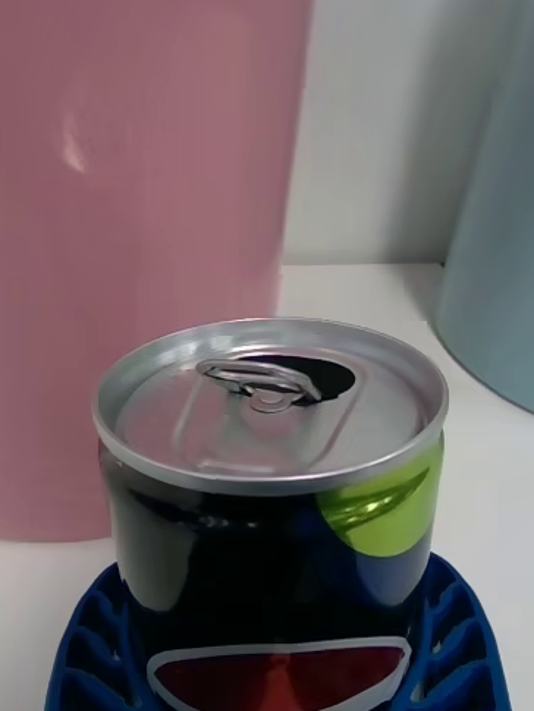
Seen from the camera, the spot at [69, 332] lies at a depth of 5.7 inches.
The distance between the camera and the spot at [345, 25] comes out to 10.8 inches.
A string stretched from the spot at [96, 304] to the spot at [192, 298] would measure 1.0 inches.
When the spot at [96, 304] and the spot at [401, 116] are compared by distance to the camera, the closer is the spot at [96, 304].
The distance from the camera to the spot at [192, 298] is 6.1 inches.
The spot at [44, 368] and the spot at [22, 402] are 0.5 inches apart.
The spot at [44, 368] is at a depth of 5.9 inches.
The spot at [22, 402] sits 6.1 inches from the camera.
